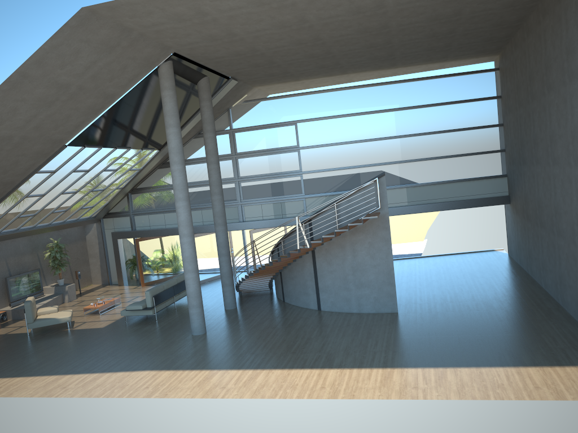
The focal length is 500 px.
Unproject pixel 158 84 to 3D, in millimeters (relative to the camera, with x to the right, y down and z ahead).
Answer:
(-3433, -3478, 13152)

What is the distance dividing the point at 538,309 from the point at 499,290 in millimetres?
2089

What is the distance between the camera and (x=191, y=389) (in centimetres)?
943

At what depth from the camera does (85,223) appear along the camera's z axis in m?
20.4

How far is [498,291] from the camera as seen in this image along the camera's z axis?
45.3 ft

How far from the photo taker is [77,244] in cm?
2129

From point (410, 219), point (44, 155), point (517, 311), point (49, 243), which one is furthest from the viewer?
point (410, 219)

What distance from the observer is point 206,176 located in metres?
19.2

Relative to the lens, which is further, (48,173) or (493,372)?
(48,173)

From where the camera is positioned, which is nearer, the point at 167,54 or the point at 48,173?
the point at 167,54

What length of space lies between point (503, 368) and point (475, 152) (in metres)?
10.4

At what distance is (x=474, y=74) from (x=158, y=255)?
14.0m

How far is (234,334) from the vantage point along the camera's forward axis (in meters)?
12.6

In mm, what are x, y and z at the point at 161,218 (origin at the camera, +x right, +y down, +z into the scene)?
(-5116, 79, 20029)

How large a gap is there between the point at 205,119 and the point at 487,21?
800 centimetres

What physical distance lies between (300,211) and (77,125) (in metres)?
8.46

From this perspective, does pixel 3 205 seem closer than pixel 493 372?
No

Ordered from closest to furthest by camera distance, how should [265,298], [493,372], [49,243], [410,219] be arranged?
[493,372], [265,298], [49,243], [410,219]

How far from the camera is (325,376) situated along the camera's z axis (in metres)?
9.38

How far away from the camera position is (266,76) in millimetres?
16413

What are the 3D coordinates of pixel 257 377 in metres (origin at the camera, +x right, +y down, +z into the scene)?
(-0.61, 3.11, 9.67)

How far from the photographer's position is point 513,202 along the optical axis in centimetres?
1693

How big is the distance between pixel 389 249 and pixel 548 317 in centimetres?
388
